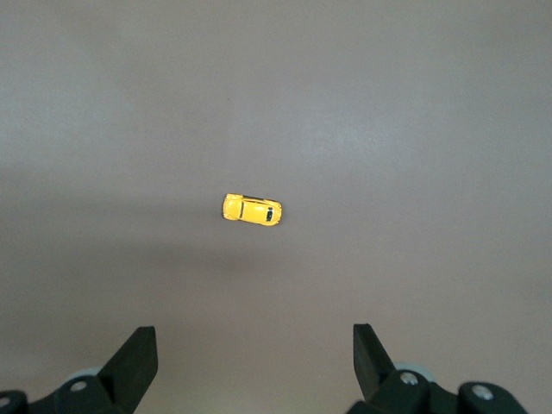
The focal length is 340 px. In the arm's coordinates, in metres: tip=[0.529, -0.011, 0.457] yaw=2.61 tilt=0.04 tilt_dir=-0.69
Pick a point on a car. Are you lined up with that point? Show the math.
Car: pixel (263, 211)
Spot straight below the gripper: (280, 214)
Gap right in the picture ≈ -0.030 m
Gap up in the picture ≈ 0.006 m
Picture right, in the arm's axes = (cos(yaw), sin(yaw)) = (cos(2.61), sin(2.61)) = (-0.862, 0.507)
Picture up, in the arm's axes = (-sin(yaw), cos(yaw)) = (-0.507, -0.862)
Move = gap right × picture right + gap up × picture up = -0.030 × (-0.862, 0.507) + 0.006 × (-0.507, -0.862) = (0.023, -0.020) m
New position = tip + move = (0.529, -0.011) + (0.023, -0.020) = (0.552, -0.031) m
Distance to move = √(0.023² + (-0.020)²) = 0.030 m
Lined up (within 0.02 m)? 0.030 ≥ 0.02, so no
